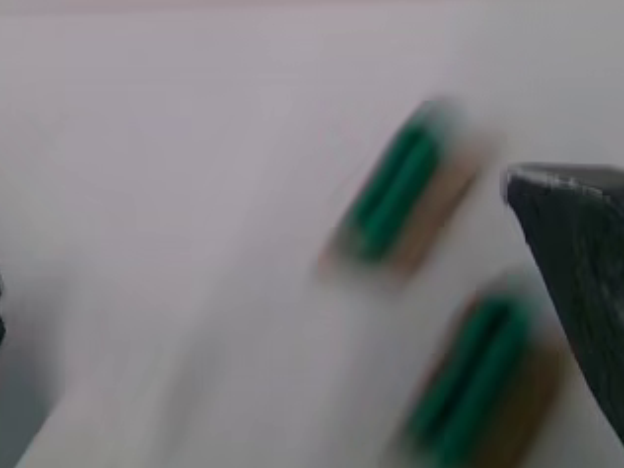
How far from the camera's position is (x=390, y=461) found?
170mm

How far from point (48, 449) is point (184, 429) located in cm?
3.6

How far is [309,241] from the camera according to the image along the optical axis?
8.23 inches

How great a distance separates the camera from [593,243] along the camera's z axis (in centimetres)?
8.8

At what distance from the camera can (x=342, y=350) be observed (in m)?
0.189

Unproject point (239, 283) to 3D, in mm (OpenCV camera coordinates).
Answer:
(-19, 13, 207)

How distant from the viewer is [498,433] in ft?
0.547

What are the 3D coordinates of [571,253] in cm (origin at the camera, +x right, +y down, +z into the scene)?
(2.9, 0.2, 9.4)

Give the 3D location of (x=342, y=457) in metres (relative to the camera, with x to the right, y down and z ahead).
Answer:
(0.006, 0.048, 0.173)

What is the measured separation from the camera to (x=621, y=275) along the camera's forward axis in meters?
0.083

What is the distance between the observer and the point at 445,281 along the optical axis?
0.193 m

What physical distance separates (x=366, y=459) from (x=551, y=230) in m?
0.088

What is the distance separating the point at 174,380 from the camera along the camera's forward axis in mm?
194

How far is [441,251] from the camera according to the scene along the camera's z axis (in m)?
0.198
